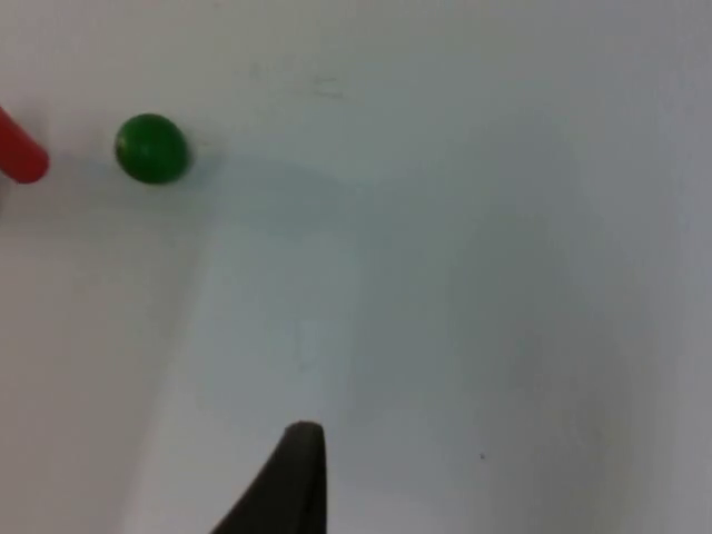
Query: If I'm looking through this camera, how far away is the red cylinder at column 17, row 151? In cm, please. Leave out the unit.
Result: 44
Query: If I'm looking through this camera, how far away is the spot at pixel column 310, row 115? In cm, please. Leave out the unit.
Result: 46
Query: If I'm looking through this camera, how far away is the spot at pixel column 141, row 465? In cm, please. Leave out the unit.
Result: 40
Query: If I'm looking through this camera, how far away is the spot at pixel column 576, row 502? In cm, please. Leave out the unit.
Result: 37
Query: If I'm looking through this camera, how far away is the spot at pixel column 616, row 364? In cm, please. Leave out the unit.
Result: 39
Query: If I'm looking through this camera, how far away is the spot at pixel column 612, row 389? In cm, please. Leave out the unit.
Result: 38
